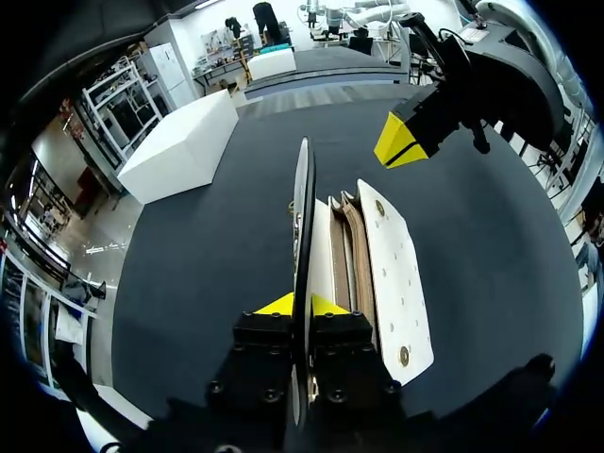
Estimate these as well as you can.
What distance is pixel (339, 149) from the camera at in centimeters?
46.3

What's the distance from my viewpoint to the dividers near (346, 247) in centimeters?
17.0

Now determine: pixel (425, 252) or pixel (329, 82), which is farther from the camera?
pixel (329, 82)

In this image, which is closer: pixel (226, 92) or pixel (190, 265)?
pixel (190, 265)

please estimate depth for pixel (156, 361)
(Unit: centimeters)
23.9

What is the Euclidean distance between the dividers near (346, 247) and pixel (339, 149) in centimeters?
36.2

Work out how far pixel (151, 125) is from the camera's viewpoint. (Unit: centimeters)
261.1

